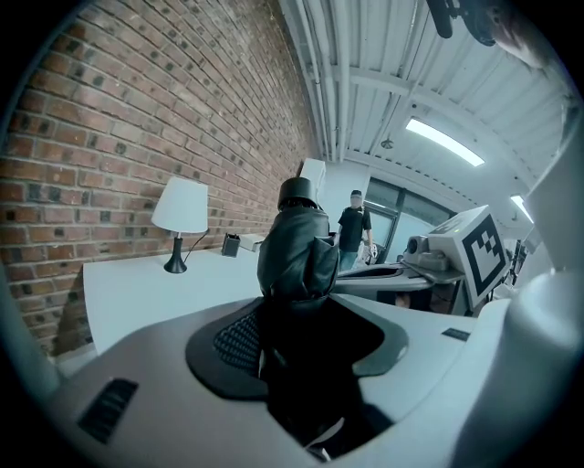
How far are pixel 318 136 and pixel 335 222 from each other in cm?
166.6

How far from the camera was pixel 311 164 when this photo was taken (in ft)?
5.58

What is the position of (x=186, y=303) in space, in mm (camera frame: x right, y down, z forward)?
(-328, 221, 332)

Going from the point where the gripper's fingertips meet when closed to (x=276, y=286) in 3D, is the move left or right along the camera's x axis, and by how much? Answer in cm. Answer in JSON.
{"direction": "left", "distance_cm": 2.0}

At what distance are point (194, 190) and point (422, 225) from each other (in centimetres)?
404.6

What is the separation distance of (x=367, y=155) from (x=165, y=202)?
3.33 metres

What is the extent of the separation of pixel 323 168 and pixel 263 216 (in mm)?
1053

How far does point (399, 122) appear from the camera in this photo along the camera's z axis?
1323mm

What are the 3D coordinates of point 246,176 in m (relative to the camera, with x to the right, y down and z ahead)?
(-0.336, -0.392, 0.921)

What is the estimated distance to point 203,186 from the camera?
0.43 meters

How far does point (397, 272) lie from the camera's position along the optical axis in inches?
4.59

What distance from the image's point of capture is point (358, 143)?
2.32 meters

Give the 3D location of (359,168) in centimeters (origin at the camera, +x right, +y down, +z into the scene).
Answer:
(142.5, -136.4, 267.5)

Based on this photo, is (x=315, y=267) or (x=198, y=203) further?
(x=198, y=203)

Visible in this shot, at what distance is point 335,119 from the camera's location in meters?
1.52

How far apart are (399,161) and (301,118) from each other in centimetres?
232.1

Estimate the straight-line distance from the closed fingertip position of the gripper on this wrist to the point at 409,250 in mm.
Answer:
132

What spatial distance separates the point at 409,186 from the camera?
2.50m

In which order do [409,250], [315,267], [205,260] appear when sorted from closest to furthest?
[315,267], [409,250], [205,260]

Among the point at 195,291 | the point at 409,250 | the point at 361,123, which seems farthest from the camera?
the point at 361,123

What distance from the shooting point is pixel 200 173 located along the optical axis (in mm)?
580

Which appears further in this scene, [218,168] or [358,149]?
[358,149]

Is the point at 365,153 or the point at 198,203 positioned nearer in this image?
the point at 198,203

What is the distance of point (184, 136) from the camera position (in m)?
0.43

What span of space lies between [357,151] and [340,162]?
48.0 cm

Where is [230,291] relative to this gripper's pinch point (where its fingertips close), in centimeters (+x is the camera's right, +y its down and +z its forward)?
(-25.6, 17.8, 37.8)

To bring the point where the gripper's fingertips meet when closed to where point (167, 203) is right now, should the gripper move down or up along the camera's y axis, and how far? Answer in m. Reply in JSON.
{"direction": "up", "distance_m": 0.145}
